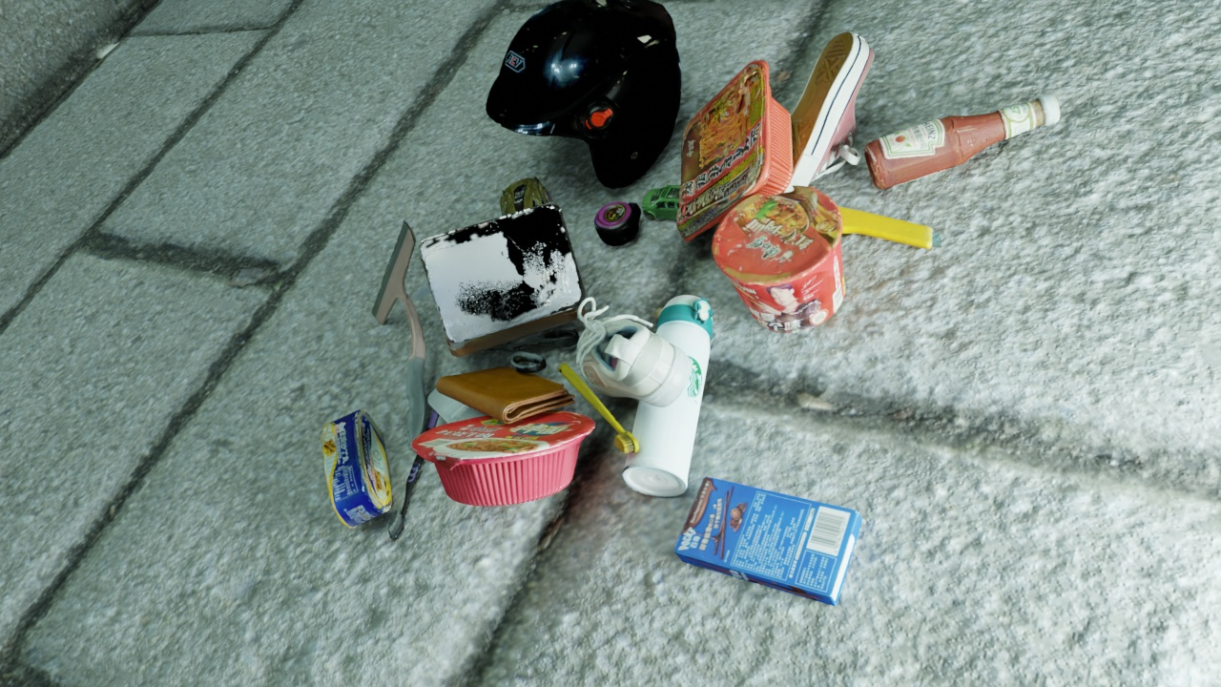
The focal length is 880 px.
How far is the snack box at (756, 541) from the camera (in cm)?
81.8
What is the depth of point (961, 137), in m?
0.966
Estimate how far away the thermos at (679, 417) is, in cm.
93.4
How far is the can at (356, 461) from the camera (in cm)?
104.2
